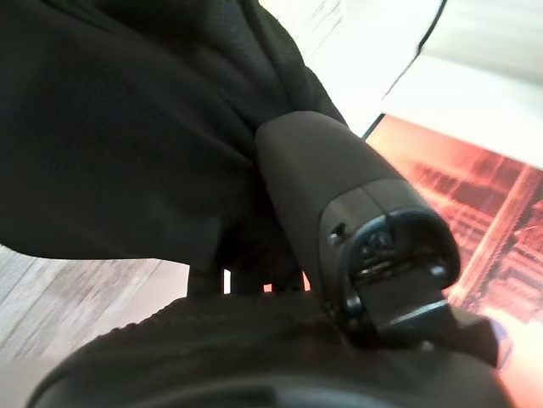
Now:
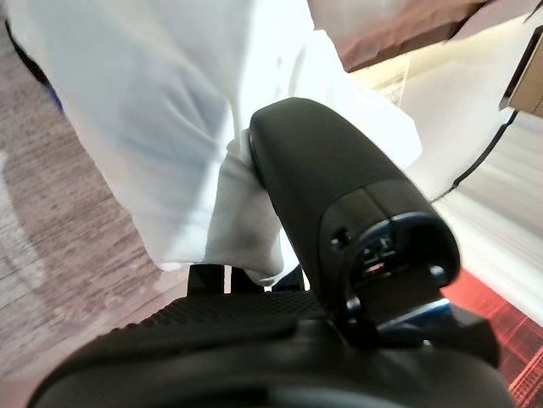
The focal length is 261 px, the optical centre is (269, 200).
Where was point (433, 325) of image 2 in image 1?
on the gripper
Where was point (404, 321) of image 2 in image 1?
on the gripper
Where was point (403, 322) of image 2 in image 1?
on the gripper
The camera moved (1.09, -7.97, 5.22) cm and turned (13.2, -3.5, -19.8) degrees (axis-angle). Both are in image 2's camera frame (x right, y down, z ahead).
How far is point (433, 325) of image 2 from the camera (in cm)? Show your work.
Match in image 1: it moves with the camera, so can't triangulate
Estimated depth ≈ 4.9 cm
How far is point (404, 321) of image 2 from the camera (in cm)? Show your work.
Match in image 1: it moves with the camera, so can't triangulate
Estimated depth ≈ 4.8 cm
